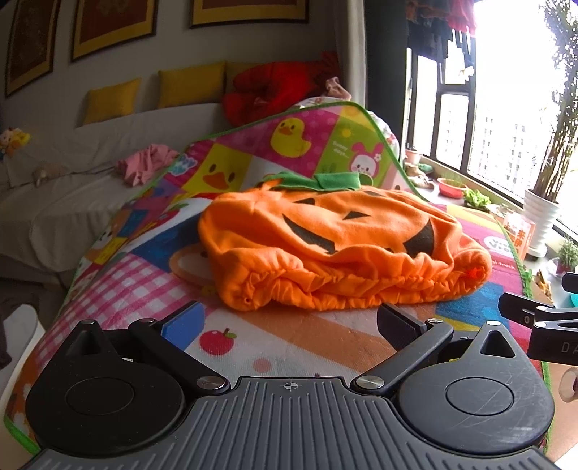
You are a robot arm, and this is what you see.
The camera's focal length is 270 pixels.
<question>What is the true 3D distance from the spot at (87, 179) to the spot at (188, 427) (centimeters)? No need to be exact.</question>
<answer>137 centimeters</answer>
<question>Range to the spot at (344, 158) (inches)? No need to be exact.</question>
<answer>28 inches</answer>
